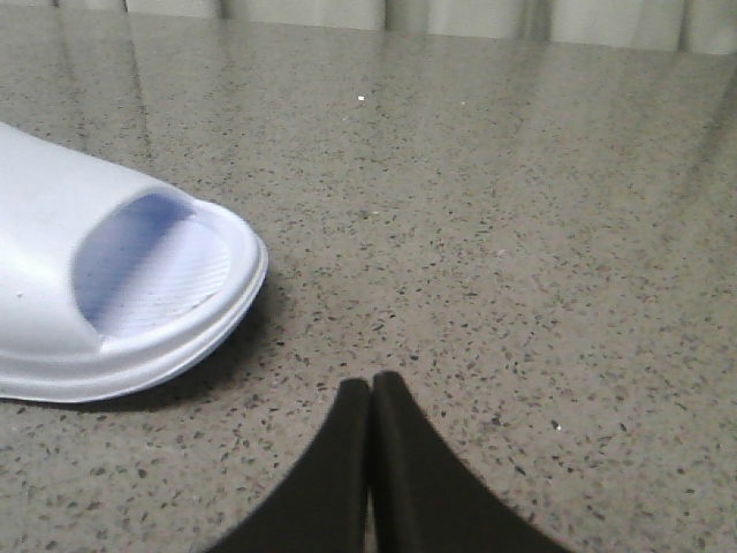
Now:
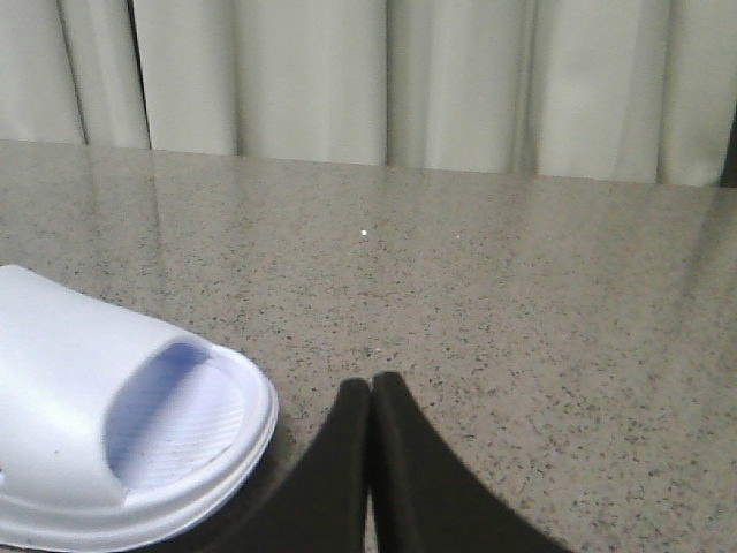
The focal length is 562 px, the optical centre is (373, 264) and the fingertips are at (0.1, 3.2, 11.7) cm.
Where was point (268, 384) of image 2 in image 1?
[256, 237]
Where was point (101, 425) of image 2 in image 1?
[68, 269]
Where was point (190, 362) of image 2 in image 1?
[172, 218]
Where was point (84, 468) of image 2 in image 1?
[53, 313]
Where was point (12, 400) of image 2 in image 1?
out of view
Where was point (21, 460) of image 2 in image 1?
out of view
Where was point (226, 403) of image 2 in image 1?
[211, 257]
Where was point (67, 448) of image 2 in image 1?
[31, 292]
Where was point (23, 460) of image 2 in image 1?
out of view
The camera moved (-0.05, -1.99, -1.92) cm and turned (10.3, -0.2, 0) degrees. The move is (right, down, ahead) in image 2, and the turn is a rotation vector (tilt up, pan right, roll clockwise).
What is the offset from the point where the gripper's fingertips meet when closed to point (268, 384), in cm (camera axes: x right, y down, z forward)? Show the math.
In image 1: (256, 237)
Lens distortion: small
Without the rotation = (256, 237) rotated by (-10.3, 0.2, 0) degrees = (257, 338)
Parallax in y = 338 − 384 = -46 px
Pixels from centre = 338 − 264 = 74 px
Depth = (focal length × move down − pixels from centre × move ahead) ÷ parallax = (562 × (-1.99) − 74 × (-1.92)) ÷ (-46) = (-1118.38 − (-142.08)) ÷ (-46) = -976.3 ÷ (-46) = 21.2 cm
Right of the camera = (x − centre x) × depth ÷ focal length = (268 − 373) × 21.2 ÷ 562 = -4.0 cm
Down from the camera = (y − centre y) × depth ÷ focal length = (384 − 264) × 21.2 ÷ 562 = 4.5 cm
Offset = (right, down, depth) − fingertips = (-4.0, 4.5, 21.2) − (0.1, 3.2, 11.7) = (-4.1, 1.3, 9.5) cm
If I closed now, would that point be between the fingertips? no
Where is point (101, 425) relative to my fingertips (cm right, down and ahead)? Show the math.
In image 1: (68, 269)
Lens distortion: small
Without the rotation = (68, 269) rotated by (-10.3, 0.2, 0) degrees = (65, 371)
Parallax in y = 371 − 425 = -54 px
Pixels from centre = 371 − 264 = 107 px
Depth = (focal length × move down − pixels from centre × move ahead) ÷ parallax = (562 × (-1.99) − 107 × (-1.92)) ÷ (-54) = (-1118.38 − (-205.44)) ÷ (-54) = -912.94 ÷ (-54) = 16.9 cm
Right of the camera = (x − centre x) × depth ÷ focal length = (101 − 373) × 16.9 ÷ 562 = -8.2 cm
Down from the camera = (y − centre y) × depth ÷ focal length = (425 − 264) × 16.9 ÷ 562 = 4.8 cm
Offset = (right, down, depth) − fingertips = (-8.2, 4.8, 16.9) − (0.1, 3.2, 11.7) = (-8.3, 1.6, 5.2) cm
If I closed now, would that point be between the fingertips? no
